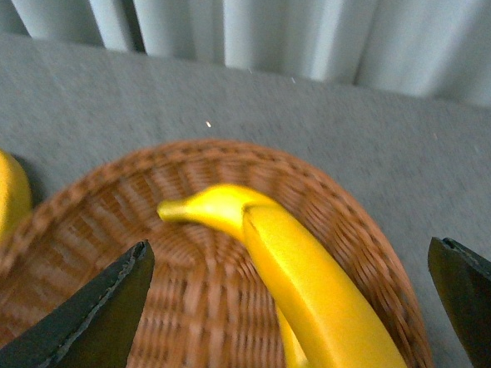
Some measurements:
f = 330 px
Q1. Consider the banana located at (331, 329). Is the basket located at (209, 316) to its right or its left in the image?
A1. left

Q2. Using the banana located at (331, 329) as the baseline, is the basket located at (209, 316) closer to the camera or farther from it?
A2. farther

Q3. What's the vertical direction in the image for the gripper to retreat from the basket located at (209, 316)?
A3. up

